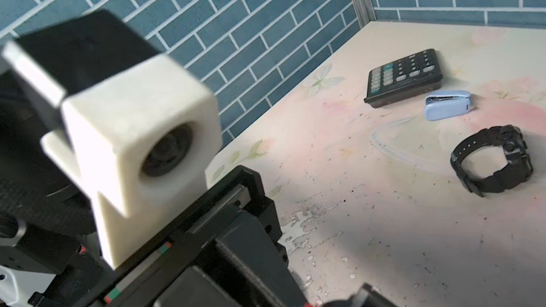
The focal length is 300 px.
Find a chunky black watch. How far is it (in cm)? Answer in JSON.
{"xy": [501, 135], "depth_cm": 32.6}
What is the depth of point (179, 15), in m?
0.617
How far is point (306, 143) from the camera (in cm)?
56.1
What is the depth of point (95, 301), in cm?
11.7
